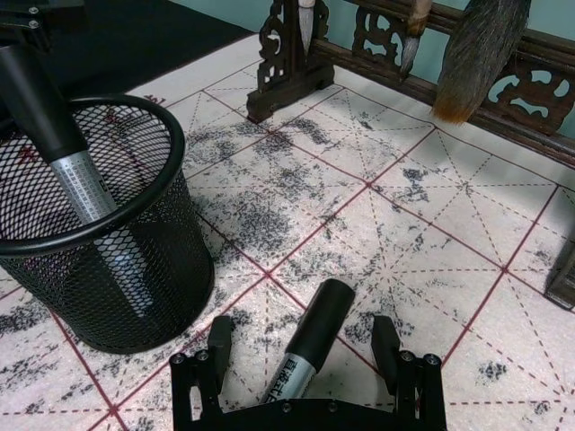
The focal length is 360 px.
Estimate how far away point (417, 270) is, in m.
0.211
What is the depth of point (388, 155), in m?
0.280
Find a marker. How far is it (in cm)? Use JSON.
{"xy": [310, 345], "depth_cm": 16.9}
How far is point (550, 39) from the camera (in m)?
0.175
